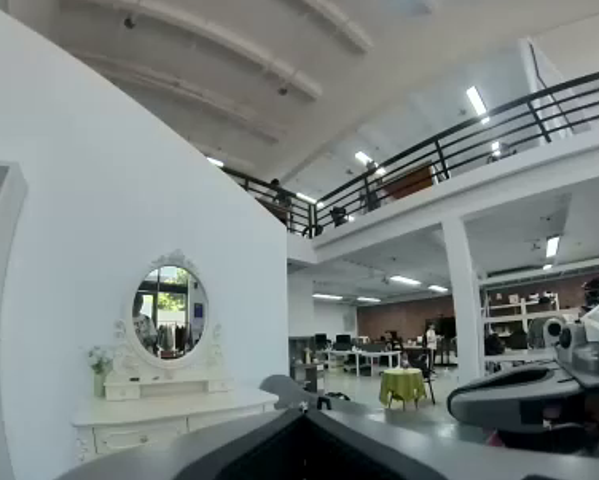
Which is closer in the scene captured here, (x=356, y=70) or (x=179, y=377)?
(x=179, y=377)

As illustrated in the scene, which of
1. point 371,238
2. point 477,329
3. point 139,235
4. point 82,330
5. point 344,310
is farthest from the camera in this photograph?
point 344,310

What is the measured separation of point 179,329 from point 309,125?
517.6cm

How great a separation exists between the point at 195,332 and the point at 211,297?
25.4 cm

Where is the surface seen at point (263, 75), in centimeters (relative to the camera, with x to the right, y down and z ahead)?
(-71.0, -333.1, 458.8)

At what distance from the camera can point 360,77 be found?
4461 mm

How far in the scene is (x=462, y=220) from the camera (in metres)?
2.670

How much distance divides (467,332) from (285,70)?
5.340 meters

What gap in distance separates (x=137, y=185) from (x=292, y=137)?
189.56 inches

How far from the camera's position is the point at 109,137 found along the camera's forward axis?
1422mm

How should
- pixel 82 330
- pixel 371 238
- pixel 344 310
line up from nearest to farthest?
pixel 82 330 < pixel 371 238 < pixel 344 310

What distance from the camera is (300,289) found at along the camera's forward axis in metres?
5.213

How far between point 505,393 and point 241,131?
6216mm

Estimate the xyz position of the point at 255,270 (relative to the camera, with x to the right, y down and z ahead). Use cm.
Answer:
(-34.0, 22.8, 184.0)

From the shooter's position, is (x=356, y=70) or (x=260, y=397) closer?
(x=260, y=397)

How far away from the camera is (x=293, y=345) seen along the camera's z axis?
4.862m

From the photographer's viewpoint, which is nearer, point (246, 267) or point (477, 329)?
point (246, 267)

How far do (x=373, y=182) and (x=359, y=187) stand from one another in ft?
1.059

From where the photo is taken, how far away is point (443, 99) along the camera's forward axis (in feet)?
14.000

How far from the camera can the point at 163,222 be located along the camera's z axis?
148.8 cm

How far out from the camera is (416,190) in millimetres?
3446

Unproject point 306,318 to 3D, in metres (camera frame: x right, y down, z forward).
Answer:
(0.157, 1.723, 5.131)

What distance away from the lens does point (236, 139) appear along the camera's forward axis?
564.8 cm
